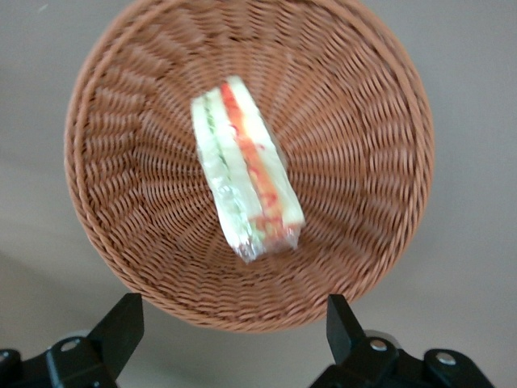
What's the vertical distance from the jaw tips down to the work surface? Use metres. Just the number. 0.154
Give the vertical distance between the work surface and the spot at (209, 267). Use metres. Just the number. 0.016
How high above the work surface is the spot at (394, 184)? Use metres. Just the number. 0.035
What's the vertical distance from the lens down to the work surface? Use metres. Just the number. 0.297
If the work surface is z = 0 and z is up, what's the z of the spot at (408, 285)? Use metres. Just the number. 0.000
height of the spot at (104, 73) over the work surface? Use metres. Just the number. 0.048
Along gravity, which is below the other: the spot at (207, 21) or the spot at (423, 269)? spot at (423, 269)
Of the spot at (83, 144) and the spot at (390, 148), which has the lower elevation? spot at (390, 148)
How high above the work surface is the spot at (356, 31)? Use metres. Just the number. 0.043
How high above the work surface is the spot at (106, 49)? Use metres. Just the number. 0.053
